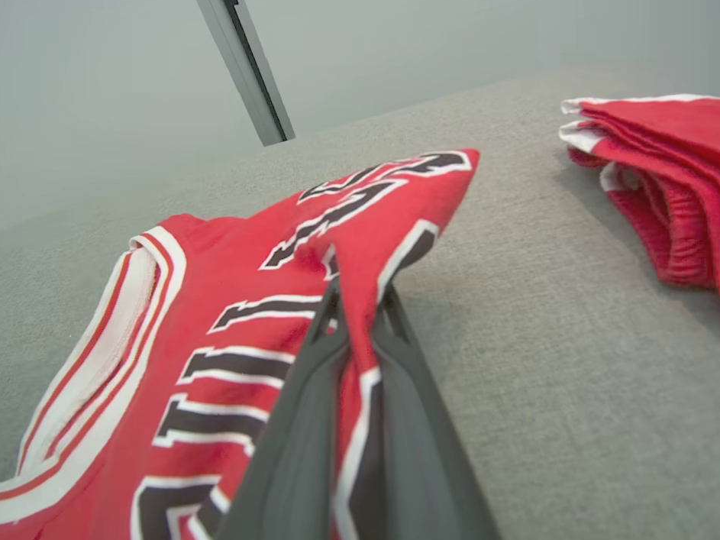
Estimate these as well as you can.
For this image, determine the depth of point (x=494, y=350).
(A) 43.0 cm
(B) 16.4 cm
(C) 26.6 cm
(B)
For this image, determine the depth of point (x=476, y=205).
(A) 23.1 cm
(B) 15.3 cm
(A)
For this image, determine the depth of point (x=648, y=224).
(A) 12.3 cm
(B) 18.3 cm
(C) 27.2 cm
(B)
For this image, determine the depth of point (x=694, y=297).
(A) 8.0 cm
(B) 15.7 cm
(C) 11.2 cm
(B)
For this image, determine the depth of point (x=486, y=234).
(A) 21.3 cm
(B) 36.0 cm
(A)
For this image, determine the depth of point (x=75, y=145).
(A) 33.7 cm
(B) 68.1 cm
(B)
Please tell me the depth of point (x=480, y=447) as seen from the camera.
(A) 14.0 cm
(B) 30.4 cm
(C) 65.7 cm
(A)
